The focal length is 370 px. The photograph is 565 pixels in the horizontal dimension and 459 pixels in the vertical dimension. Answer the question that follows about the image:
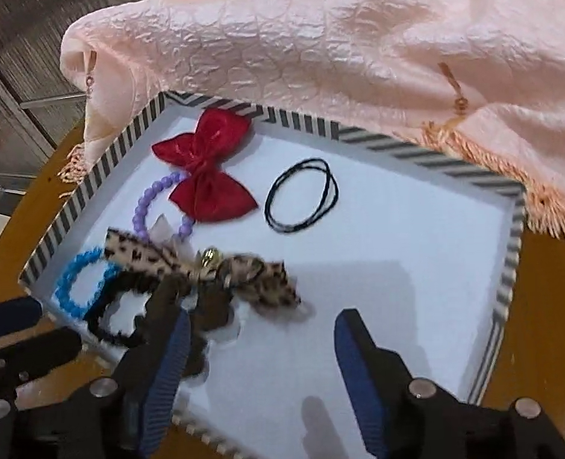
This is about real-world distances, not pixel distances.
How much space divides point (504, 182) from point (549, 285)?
0.269ft

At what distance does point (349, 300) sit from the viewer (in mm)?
233

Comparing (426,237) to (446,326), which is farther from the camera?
(426,237)

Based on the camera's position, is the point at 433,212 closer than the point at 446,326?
No

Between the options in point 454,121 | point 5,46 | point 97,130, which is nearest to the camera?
point 454,121

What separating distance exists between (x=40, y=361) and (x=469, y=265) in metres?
0.255

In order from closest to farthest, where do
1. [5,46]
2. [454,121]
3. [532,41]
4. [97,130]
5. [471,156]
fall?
[532,41] → [471,156] → [454,121] → [97,130] → [5,46]

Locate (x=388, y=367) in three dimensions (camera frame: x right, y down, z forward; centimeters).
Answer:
(2.8, 3.6, 8.9)

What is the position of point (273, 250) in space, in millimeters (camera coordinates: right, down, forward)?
(-7, 15, 261)

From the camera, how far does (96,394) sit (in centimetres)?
7.1

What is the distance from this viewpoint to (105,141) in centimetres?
32.8

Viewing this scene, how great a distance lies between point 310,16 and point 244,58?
72 millimetres

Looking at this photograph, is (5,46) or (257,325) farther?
(5,46)

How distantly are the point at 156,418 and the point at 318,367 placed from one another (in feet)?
0.501

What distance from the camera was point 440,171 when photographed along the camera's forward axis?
0.248 metres

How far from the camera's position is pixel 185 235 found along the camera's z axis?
0.278 meters

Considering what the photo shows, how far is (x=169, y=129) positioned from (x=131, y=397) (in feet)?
1.035

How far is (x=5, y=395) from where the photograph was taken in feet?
0.337

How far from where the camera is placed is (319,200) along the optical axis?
0.902 ft

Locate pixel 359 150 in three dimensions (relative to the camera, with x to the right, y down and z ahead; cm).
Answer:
(6.0, -6.1, 27.6)

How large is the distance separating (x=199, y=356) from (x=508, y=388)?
0.658 feet

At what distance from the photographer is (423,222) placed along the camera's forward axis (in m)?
0.251

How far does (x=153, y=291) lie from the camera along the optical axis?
0.252m
